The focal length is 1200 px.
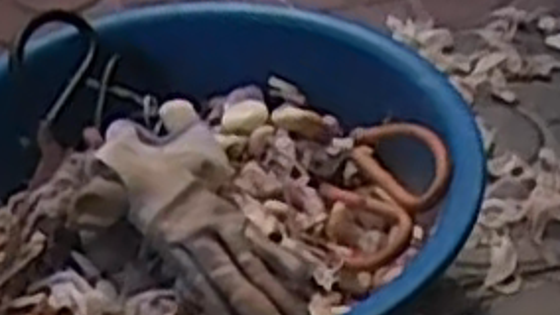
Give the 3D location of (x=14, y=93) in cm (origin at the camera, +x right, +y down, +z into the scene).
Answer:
(-16.4, -3.9, 77.5)

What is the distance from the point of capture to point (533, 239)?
2.631 ft

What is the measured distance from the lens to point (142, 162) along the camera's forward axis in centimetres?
70.4

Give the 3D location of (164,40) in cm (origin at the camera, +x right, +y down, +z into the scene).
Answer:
(-7.7, -7.9, 82.9)

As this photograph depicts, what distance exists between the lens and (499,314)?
75.6 cm

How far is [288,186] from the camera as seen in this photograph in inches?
29.33

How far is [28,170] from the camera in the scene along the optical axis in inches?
30.79

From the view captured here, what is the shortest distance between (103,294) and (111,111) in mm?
160

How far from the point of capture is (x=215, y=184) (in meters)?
0.705

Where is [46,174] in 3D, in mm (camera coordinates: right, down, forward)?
(-144, 11, 769)

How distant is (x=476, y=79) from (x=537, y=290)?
21.6 cm

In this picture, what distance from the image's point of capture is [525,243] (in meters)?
0.801

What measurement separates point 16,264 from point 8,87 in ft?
0.390

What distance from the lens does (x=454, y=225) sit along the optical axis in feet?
2.162

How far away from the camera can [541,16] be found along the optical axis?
0.977 m
